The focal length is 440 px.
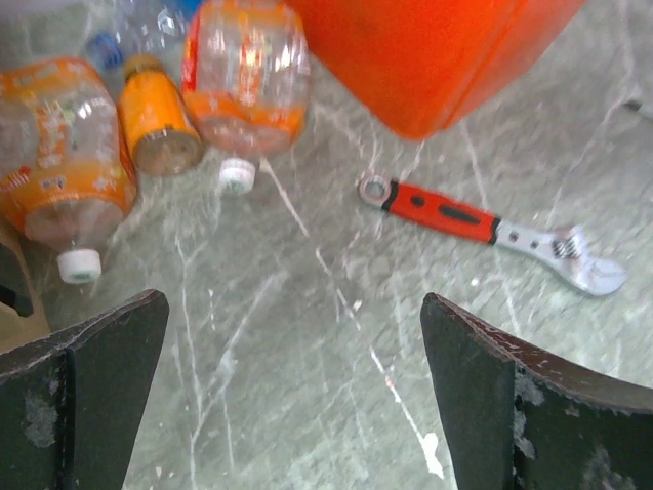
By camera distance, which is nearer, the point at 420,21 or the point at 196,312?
the point at 420,21

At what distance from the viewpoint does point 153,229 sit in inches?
15.70

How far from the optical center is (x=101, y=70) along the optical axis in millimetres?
444

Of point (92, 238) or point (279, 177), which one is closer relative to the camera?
point (92, 238)

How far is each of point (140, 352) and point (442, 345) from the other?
86 mm

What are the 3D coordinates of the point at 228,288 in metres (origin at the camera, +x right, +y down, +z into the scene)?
(-0.087, 0.038, 0.386)

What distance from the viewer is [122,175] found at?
361 mm

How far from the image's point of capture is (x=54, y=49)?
1.511 ft

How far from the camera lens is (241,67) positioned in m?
0.41

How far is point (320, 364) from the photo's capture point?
371 millimetres

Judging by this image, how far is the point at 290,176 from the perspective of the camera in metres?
0.43

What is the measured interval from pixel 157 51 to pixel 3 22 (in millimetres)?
175

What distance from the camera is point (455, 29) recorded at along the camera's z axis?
32.0 cm

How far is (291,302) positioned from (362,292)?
0.209 feet

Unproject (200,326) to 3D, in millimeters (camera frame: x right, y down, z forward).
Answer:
(-108, 69, 372)

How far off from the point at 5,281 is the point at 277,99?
268 mm

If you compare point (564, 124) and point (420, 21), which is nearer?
point (420, 21)

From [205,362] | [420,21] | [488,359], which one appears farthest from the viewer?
[205,362]

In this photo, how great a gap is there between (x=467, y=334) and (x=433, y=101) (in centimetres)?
33.1

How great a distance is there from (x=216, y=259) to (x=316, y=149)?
15.0cm

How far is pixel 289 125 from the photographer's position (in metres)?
0.40

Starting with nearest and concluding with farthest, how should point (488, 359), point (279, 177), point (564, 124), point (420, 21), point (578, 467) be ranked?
point (578, 467) < point (488, 359) < point (420, 21) < point (279, 177) < point (564, 124)

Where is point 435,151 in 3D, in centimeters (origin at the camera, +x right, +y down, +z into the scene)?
(11.1, -9.6, 45.9)
